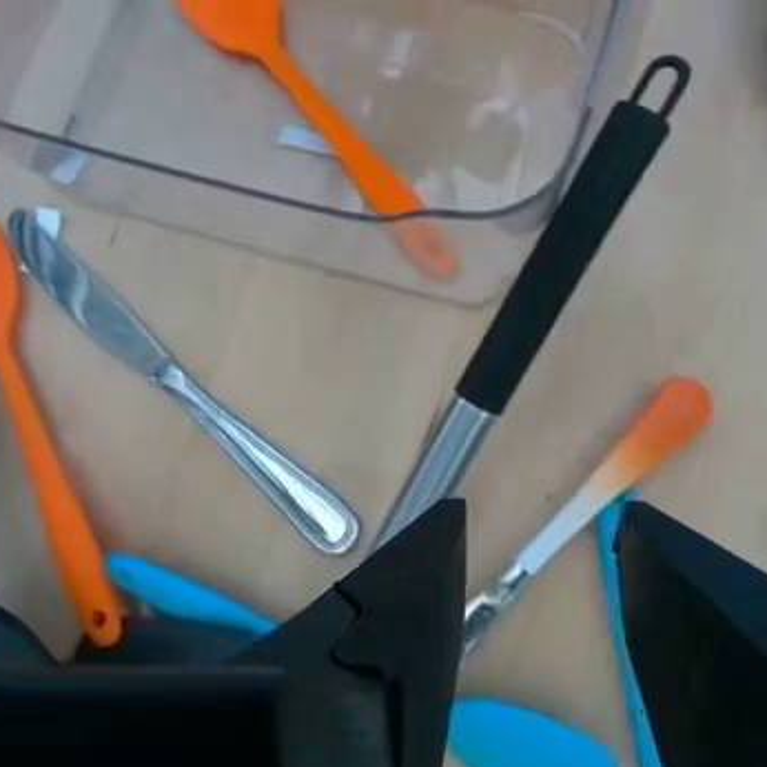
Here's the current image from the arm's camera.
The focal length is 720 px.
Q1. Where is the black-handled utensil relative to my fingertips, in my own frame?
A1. right 0.017m, up 0.012m, forward 0.135m

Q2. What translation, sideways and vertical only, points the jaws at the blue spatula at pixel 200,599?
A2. left 0.112m, down 0.104m

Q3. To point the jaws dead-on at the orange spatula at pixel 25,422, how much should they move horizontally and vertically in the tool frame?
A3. left 0.196m, down 0.052m

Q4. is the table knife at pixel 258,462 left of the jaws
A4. yes

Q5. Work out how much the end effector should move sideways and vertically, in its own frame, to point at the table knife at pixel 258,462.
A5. left 0.099m, down 0.067m

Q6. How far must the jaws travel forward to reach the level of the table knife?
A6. roughly 0.174m

